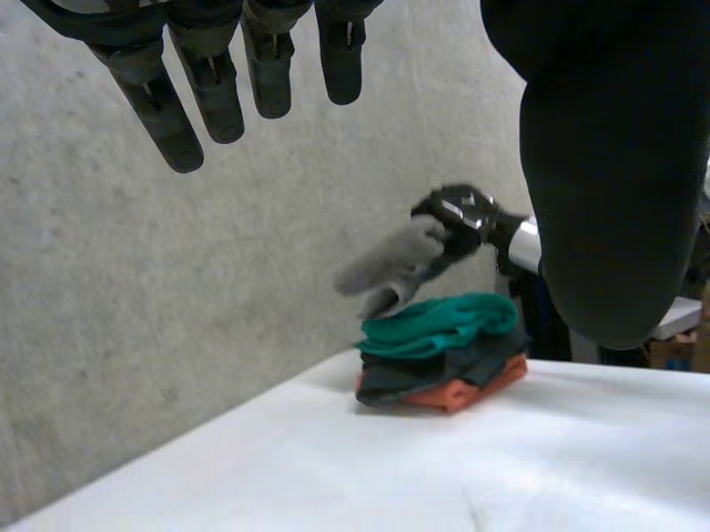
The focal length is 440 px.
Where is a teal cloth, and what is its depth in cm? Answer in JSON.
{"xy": [435, 326], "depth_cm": 60.9}
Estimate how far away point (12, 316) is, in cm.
55.2
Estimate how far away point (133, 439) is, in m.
0.66
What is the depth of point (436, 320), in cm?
60.8
